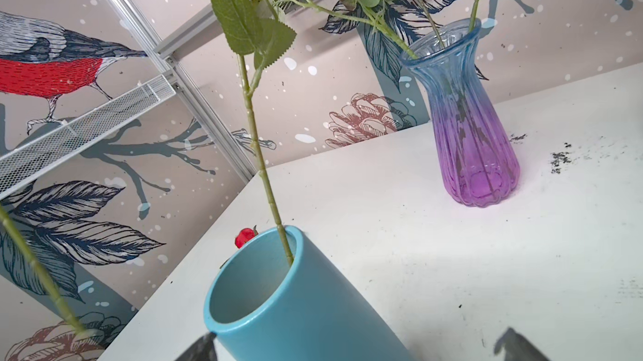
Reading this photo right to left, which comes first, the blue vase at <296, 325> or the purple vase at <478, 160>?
the purple vase
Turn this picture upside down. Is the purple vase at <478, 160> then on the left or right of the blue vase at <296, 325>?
left
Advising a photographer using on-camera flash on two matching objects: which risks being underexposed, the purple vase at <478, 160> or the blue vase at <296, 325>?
the purple vase
